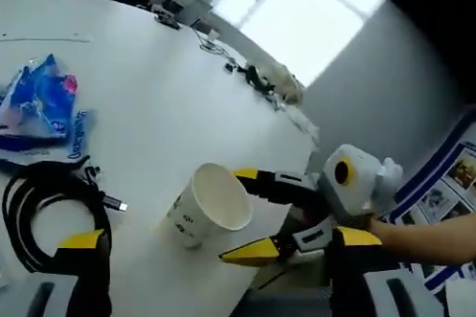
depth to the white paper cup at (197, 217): 16.3 centimetres
